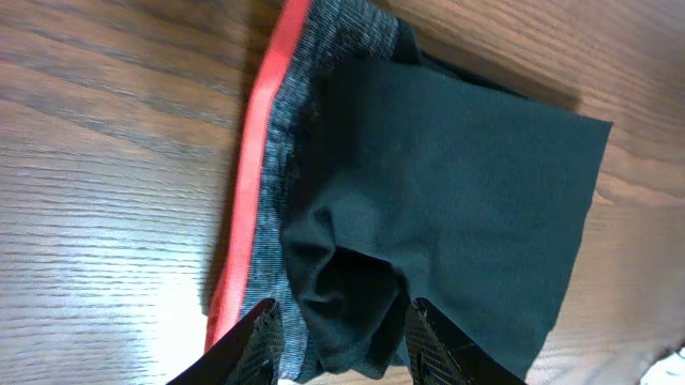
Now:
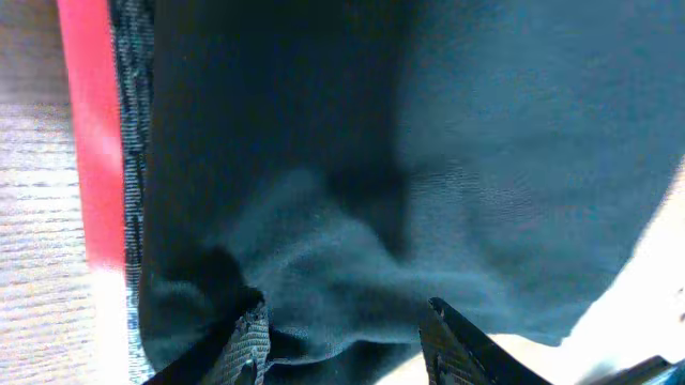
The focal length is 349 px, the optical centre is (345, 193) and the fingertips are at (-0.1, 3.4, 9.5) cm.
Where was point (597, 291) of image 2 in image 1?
[534, 350]
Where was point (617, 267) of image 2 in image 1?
[543, 332]
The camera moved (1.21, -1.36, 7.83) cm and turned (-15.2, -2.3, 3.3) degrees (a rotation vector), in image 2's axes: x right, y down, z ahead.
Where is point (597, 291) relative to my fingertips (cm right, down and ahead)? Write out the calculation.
In image 1: (534, 350)
Lens distortion: small
With the camera's turn undone = (534, 350) rotated by (15.2, 2.3, -3.3) degrees = (543, 240)
Parallax in x = 543 − 597 = -54 px
Pixels from centre = 543 − 345 = 198 px
Depth = (focal length × move right − pixels from centre × move ahead) / parallax = (349 × 1.21 − 198 × 7.83) / (-54) = (422.29 − 1550.34) / (-54) = -1128.05 / (-54) = 20.9 cm
Right of the camera ≈ 15.3 cm
Down from the camera ≈ 6.0 cm
From the fingertips = (right, down, depth) − fingertips = (15.3, 6.0, 20.9) − (-0.1, 3.4, 9.5) = (15.4, 2.6, 11.4) cm
Between the fingers? no
